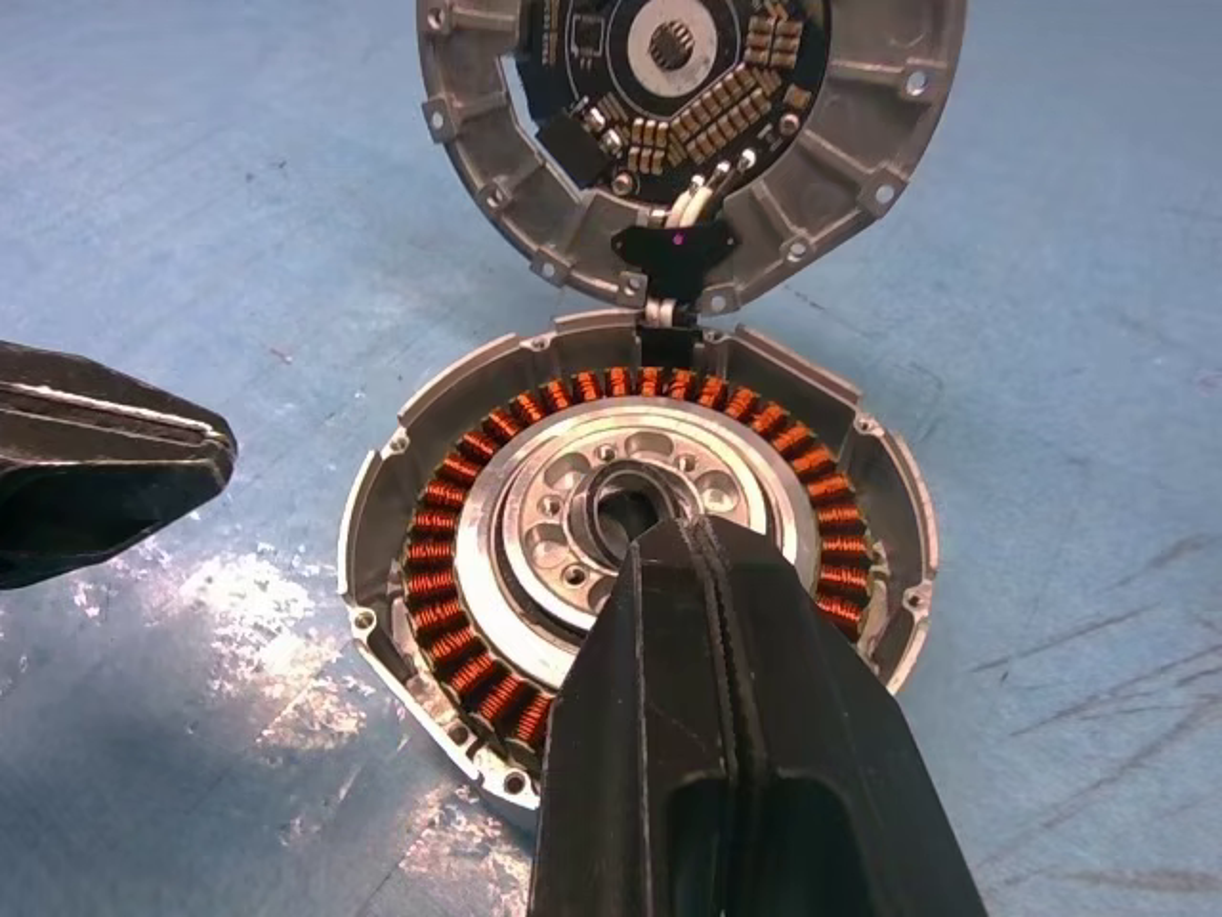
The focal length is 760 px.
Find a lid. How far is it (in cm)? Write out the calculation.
Location: (749, 132)
Edges: (451, 156), (919, 156)
Size in pixels = 919 - 451 = 468 px
Physical size: about 8.6 cm
Distance = focal length * physical size / size in pixels = 760 * 8.6 / 468 = 14.0 cm
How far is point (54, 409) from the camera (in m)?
0.085
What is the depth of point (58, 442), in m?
0.085
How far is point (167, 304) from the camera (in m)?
0.209
